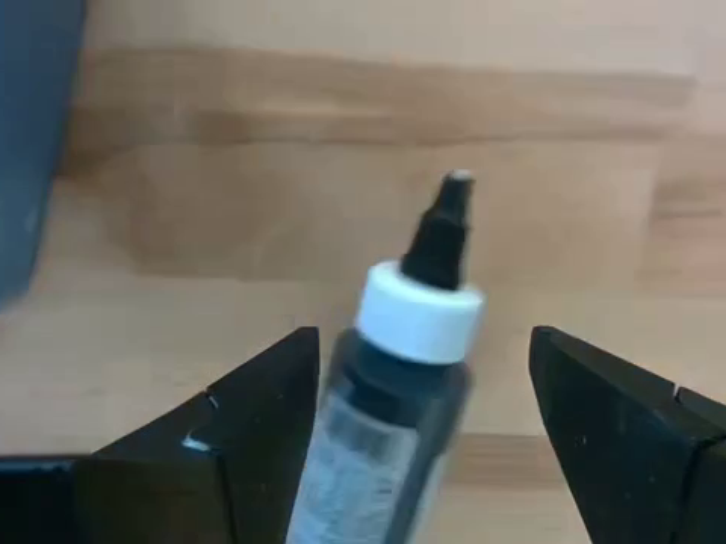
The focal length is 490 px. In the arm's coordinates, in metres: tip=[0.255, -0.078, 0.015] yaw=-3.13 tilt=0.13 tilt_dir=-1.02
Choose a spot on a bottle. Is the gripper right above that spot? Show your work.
Bottle: pixel (400, 380)
Going straight down, the gripper lands at: (438, 353)
Gap right in the image ≈ -0.008 m
Gap up in the image ≈ -0.005 m
Image right, in the arm's axes = (cos(yaw), sin(yaw)) = (cos(-3.13), sin(-3.13)) = (-1.000, -0.012)
Image up, in the arm's axes = (-sin(yaw), cos(yaw)) = (0.012, -1.000)
Move = gap right * image right + gap up * image up = -0.008 * (-1.000, -0.012) + (-0.005) * (0.012, -1.000) = (0.008, 0.005) m
Target = tip + move = (0.255, -0.078) + (0.008, 0.005) = (0.263, -0.073) m
Length of the move = sqrt(0.008^2 + 0.005^2) = 0.009 m
Lined up (within 0.02 m)? 0.009 < 0.02, so yes
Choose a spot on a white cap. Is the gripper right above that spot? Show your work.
White cap: pixel (416, 319)
Going straight down, the gripper lands at: (438, 353)
Gap right in the image ≈ -0.005 m
Gap up in the image ≈ 0.008 m
Image right, in the arm's axes = (cos(yaw), sin(yaw)) = (cos(-3.13), sin(-3.13)) = (-1.000, -0.012)
Image up, in the arm's axes = (-sin(yaw), cos(yaw)) = (0.012, -1.000)
Move = gap right * image right + gap up * image up = -0.005 * (-1.000, -0.012) + 0.008 * (0.012, -1.000) = (0.005, -0.008) m
Target = tip + move = (0.255, -0.078) + (0.005, -0.008) = (0.260, -0.086) m
Length of the move = sqrt(0.005^2 + (-0.008)^2) = 0.009 m
Lined up (within 0.02 m)? 0.009 < 0.02, so yes
